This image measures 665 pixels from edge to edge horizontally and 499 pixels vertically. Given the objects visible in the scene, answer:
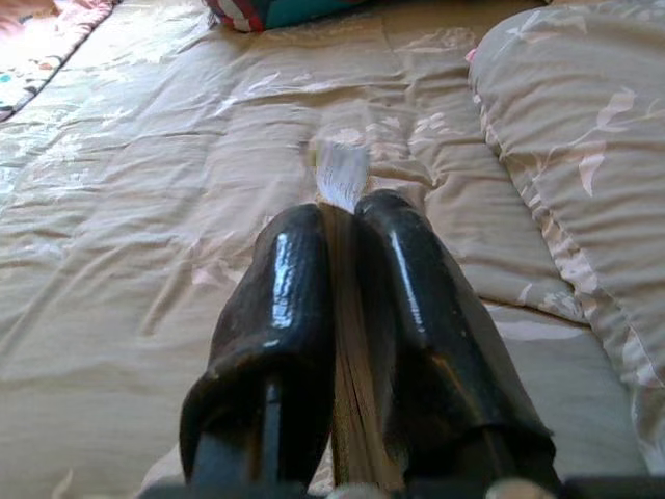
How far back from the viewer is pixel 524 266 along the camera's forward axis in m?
0.374

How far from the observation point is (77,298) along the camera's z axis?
0.425 meters

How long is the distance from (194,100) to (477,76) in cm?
45.7

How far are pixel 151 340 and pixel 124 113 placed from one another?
0.485m

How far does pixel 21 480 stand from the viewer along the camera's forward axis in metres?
0.311

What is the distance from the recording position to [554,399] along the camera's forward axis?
0.296 meters

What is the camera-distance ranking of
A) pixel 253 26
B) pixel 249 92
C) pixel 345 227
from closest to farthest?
pixel 345 227
pixel 249 92
pixel 253 26

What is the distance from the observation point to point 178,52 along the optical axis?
843 mm

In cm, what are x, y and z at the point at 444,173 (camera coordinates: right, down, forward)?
(14.0, -8.9, 50.2)

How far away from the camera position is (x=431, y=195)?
47.7 centimetres

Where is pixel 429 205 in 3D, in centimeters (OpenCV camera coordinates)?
(11.3, -4.6, 46.6)

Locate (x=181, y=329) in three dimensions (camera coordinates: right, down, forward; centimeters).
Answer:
(-13.8, 7.7, 38.4)

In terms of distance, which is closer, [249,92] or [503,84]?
[503,84]

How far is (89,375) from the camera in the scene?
1.188 feet

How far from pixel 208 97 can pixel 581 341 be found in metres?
0.649

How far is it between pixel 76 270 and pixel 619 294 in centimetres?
50.7

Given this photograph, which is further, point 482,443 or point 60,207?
point 60,207

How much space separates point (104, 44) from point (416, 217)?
1.077 metres

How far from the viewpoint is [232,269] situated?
16.77 inches

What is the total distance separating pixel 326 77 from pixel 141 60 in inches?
16.29

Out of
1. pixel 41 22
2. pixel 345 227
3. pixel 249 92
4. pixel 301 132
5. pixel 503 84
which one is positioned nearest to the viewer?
pixel 345 227

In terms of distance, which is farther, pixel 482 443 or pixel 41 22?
pixel 41 22

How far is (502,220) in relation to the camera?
1.389 ft
